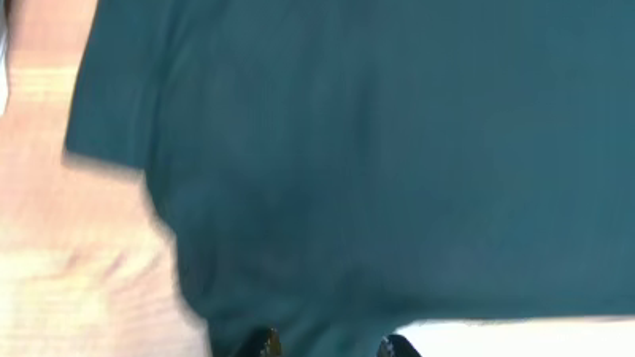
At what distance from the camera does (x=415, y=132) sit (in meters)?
0.41

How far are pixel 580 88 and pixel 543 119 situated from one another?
3.8 centimetres

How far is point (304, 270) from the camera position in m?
0.41

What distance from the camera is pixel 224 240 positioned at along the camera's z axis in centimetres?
41.4

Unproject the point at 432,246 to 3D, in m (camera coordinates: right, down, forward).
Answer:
(0.092, 0.055, 0.411)

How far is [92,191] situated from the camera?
0.42 meters

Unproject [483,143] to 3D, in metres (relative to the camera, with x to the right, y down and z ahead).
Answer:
(0.132, -0.028, 0.406)

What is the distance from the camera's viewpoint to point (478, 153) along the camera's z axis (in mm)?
406

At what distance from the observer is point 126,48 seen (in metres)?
0.41

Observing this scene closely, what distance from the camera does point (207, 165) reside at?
0.41 m

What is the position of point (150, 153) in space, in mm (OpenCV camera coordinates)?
(-131, -20, 409)

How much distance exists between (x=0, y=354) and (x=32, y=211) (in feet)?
0.40

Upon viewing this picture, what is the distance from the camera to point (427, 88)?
0.41 meters

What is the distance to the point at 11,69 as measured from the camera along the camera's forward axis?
1.374ft

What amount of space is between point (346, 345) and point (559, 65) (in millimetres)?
279

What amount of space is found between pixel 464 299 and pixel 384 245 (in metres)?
0.08

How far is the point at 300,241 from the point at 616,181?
257 millimetres

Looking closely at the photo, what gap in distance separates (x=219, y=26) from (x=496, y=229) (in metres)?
0.27
